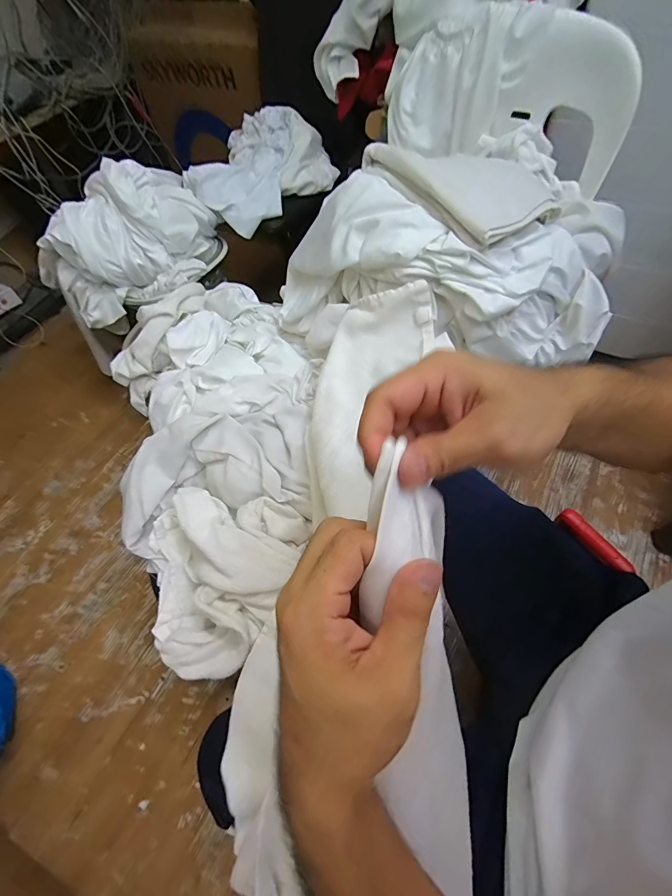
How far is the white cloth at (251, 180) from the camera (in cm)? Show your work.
Edges: (219, 217), (314, 128)
Physical span ≈ 36.2 cm
Apparent span = √((314 − 219)² + (217 − 128)²) = 130 px
Focal length ≈ 370 px
Depth = focal length × physical span ÷ apparent span = 370 × 36.2 ÷ 130 = 103.0 cm
